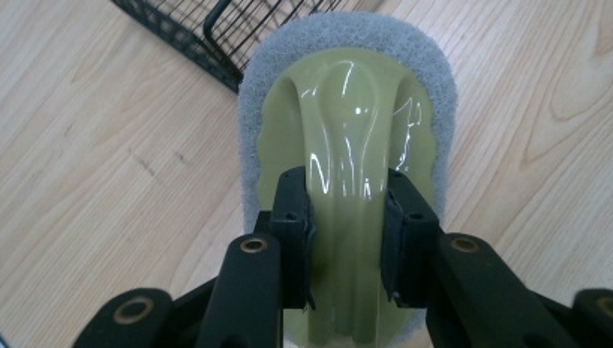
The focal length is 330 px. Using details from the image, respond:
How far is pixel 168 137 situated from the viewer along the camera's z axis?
0.222m

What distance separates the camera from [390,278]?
3.23 inches

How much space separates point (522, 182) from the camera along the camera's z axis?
16.9 cm

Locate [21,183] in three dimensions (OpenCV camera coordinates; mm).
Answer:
(-214, 7, 243)

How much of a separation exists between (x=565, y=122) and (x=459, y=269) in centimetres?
15.8

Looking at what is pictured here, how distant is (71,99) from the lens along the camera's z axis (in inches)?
9.72

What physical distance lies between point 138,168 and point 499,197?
223 mm

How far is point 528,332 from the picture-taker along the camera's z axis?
0.161 feet

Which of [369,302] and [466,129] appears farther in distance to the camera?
[466,129]

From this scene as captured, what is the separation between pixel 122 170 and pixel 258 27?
0.134 metres

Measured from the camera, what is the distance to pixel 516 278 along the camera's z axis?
0.061 m

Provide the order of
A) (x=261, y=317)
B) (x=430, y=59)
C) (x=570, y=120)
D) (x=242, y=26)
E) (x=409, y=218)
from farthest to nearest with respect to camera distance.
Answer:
1. (x=242, y=26)
2. (x=570, y=120)
3. (x=430, y=59)
4. (x=409, y=218)
5. (x=261, y=317)

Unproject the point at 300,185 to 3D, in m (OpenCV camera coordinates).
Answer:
(-0.002, 0.003, 0.090)

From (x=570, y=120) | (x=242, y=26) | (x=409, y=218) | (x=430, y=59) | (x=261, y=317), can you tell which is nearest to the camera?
(x=261, y=317)

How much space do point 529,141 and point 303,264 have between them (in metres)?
0.158

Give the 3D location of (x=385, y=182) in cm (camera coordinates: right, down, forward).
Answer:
(2.1, 0.2, 8.5)

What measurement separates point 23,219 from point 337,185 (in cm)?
26.5

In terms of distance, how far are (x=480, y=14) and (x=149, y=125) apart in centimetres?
22.4

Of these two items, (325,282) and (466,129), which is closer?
(325,282)

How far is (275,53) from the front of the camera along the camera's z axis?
0.335 ft

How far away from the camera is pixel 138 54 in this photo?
24.1 centimetres

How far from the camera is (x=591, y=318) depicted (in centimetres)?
5.4

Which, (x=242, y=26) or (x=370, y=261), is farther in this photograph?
(x=242, y=26)
